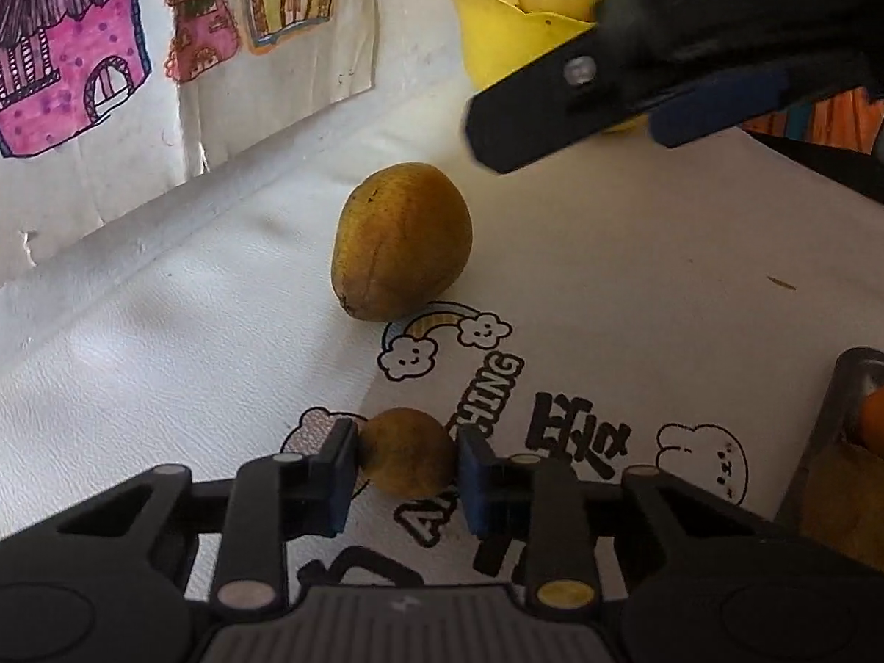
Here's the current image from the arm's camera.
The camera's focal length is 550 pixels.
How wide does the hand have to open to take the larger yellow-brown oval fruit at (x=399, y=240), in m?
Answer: About 0.053 meters.
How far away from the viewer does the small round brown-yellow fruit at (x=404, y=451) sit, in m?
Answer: 0.144 meters or so.
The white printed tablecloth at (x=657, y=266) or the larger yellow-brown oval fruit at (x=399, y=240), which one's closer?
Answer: It's the larger yellow-brown oval fruit.
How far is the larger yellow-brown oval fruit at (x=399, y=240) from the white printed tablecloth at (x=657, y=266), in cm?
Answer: Best guess: 15.3 centimeters.
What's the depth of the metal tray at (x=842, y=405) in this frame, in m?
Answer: Approximately 0.178 meters.
